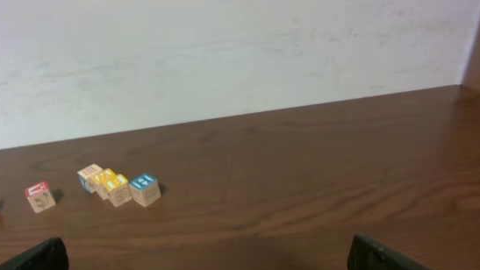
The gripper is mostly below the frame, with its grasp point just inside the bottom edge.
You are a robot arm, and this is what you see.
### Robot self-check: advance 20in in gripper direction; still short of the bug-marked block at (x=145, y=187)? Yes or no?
no

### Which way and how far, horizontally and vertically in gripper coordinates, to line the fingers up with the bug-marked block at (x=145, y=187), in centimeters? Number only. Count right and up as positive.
(-7.8, -12.4)

